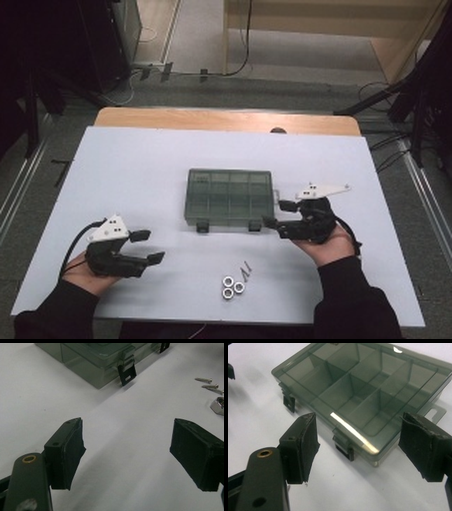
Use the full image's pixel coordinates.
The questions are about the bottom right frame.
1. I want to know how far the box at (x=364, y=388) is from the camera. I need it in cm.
~18.9 centimetres.
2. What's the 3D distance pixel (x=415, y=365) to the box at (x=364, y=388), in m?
~0.071 metres.
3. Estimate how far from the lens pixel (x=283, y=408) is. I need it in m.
~0.247 metres.
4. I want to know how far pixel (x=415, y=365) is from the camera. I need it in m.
~0.187 metres.
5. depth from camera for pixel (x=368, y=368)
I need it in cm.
~21.3 centimetres.
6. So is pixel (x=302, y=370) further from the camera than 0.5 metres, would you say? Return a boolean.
False
